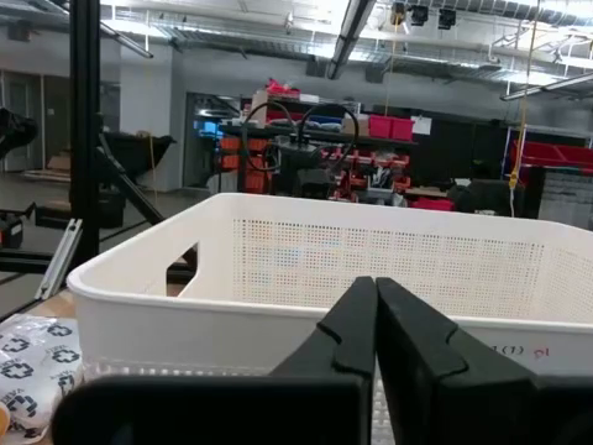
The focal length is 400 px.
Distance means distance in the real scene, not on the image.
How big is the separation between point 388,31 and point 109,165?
12.756ft

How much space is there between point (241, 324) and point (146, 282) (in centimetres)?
9.5

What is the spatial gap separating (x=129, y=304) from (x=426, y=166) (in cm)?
406.5

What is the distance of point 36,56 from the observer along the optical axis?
481.9 centimetres

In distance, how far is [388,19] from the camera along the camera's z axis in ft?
12.68

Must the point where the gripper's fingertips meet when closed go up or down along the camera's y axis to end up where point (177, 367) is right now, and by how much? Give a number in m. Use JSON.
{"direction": "down", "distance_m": 0.029}

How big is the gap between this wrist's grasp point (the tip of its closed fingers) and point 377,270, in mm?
308

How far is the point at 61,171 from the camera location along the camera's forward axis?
482.6cm

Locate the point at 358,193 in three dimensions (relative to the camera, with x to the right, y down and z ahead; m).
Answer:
(0.353, -0.162, 2.202)

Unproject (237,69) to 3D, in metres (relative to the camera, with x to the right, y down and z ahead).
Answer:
(-0.702, -1.860, 4.923)

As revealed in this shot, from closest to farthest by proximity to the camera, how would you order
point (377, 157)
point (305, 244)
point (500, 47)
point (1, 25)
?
point (305, 244) < point (377, 157) < point (500, 47) < point (1, 25)

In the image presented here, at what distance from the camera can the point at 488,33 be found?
383.8 centimetres

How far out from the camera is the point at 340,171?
2.21 m

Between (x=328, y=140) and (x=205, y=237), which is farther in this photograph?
(x=328, y=140)

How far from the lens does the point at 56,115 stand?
4.90 meters

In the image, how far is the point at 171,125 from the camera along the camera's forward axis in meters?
5.14

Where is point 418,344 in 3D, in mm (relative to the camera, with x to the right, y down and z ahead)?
(20, 20, 64)

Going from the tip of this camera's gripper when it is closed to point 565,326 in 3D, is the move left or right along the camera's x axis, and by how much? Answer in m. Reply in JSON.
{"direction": "right", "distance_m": 0.071}

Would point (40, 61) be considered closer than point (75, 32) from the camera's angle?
No

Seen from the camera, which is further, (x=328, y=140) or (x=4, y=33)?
(x=4, y=33)

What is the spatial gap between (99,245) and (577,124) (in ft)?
17.88

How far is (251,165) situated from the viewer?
7.972 ft

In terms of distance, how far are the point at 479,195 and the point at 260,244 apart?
2.66m

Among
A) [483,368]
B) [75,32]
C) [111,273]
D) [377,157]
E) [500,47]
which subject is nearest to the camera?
[483,368]

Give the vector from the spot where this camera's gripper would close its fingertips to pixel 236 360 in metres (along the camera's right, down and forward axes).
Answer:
(-0.041, 0.027, 0.026)

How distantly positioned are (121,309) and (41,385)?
1.076ft

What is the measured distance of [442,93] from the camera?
4.48 meters
